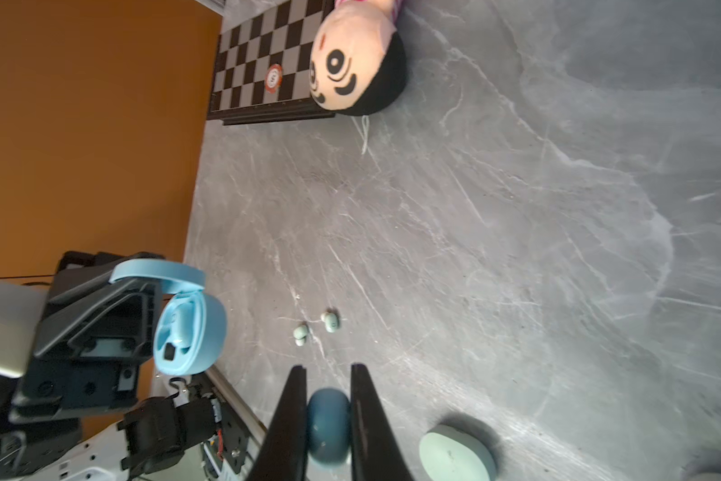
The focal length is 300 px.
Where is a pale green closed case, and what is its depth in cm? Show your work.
Location: (457, 458)
Edges: (419, 455), (492, 455)
Size in the image = 492 - 419 = 73 px
Real size ≈ 6.0 cm
Depth = focal length × real size / size in the image = 300 × 6.0 / 73 = 24.7 cm
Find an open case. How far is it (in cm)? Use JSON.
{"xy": [187, 324], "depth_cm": 15.7}
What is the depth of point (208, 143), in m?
0.68
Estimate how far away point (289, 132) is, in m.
0.48
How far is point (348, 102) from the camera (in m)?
0.32
